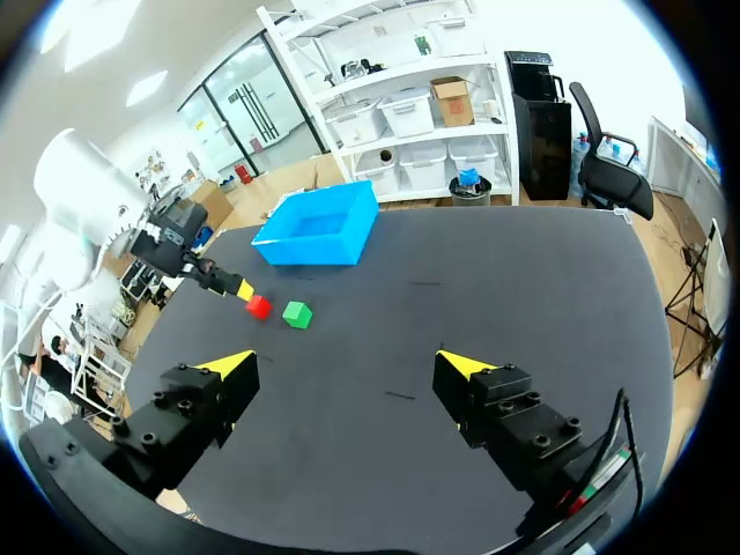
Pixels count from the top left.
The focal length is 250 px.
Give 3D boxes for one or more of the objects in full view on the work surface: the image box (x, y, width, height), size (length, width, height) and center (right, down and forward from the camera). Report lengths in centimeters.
1. green cube: [282, 301, 30, 29]; [3.5, 3.2, 2.8]; [-10.9, 6.1, 36.3] cm

